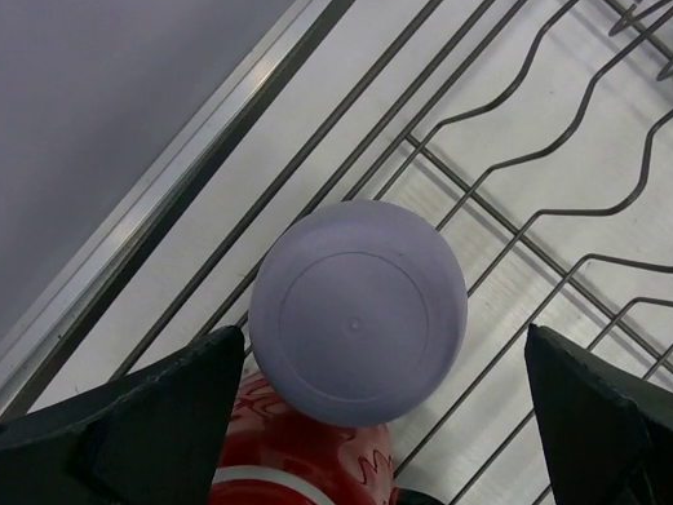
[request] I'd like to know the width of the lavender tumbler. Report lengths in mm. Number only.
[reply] 55
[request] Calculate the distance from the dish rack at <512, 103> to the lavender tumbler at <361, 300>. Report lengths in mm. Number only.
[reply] 172
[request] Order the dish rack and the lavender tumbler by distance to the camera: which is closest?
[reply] lavender tumbler
